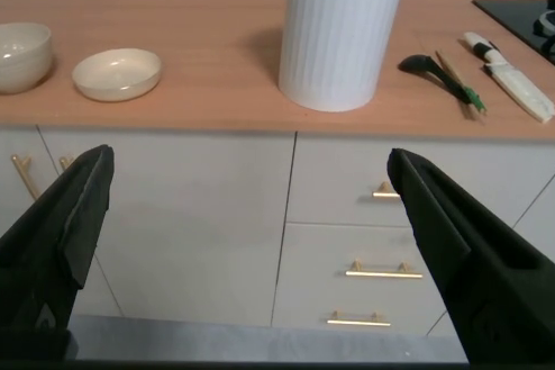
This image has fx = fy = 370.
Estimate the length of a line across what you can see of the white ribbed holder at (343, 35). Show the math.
True size ≈ 12.6 cm
Edge pixels: (285, 30), (386, 40)
Apparent size = √((386 − 285)² + (40 − 30)²) = 101 px
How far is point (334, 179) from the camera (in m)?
0.574
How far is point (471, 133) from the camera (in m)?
0.480
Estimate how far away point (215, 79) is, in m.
0.568
